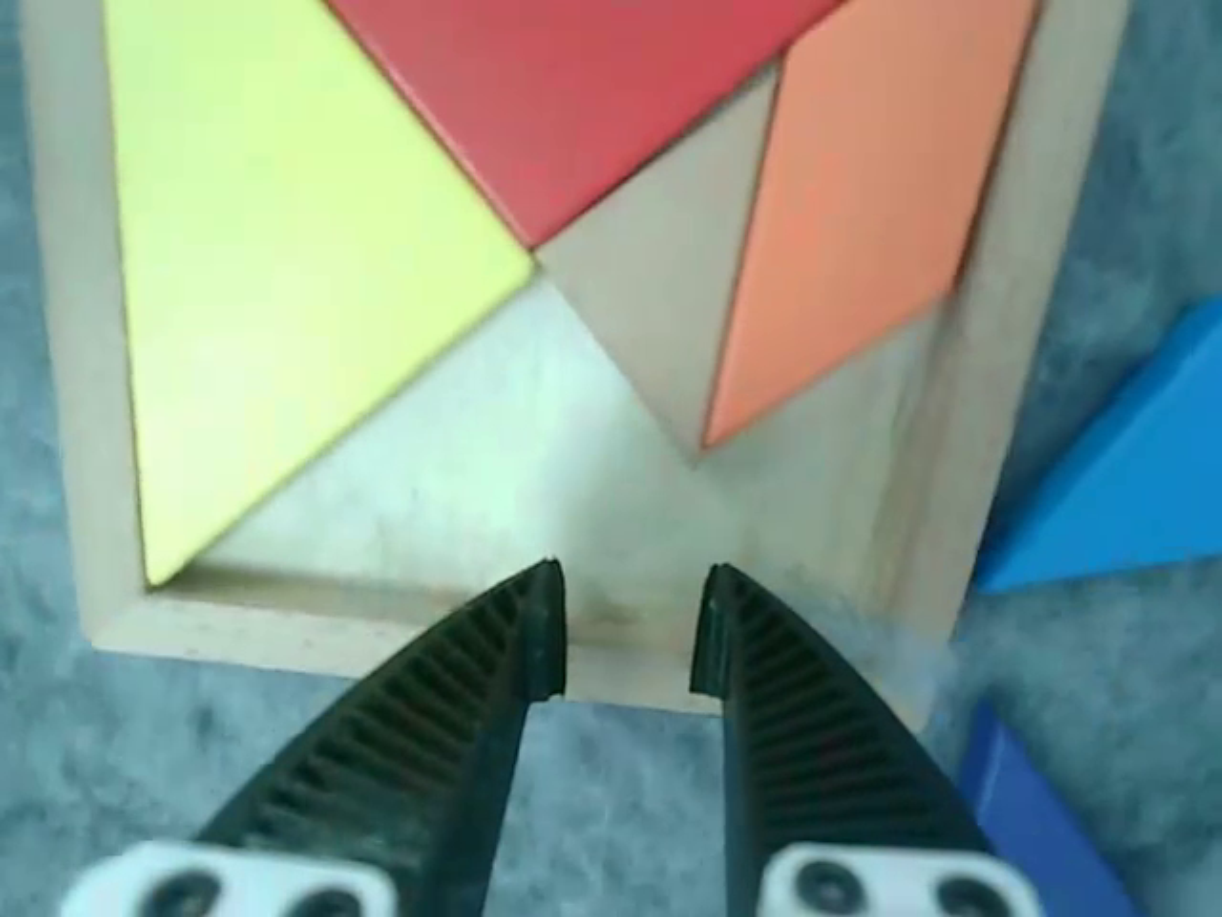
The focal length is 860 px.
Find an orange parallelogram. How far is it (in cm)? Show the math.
Pixel: (860, 211)
Edge pixels: (756, 186), (962, 250)
Apparent span = sqrt((962 - 756)^2 + (250 - 186)^2) = 216 px
Real span: about 2.8 cm
Depth = focal length * real span / apparent span = 860 * 2.8 / 216 = 11.1 cm
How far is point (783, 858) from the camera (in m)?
0.075
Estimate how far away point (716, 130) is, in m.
0.110
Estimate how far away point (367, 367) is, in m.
0.125
